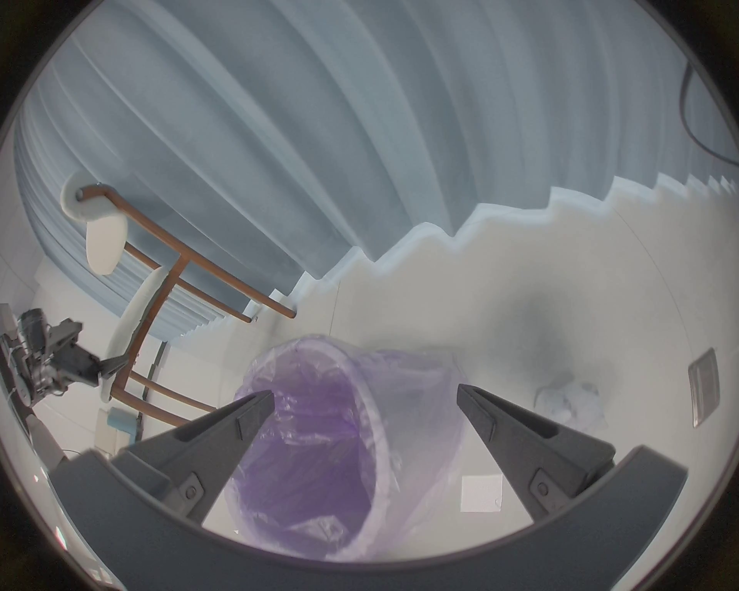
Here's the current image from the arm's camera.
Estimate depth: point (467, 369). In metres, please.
0.310 m.
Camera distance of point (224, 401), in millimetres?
646 mm.
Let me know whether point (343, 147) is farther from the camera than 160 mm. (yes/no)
Yes.
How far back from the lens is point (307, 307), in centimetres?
64.8 cm.
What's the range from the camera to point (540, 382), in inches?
9.2 in.
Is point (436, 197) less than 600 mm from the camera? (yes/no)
Yes.
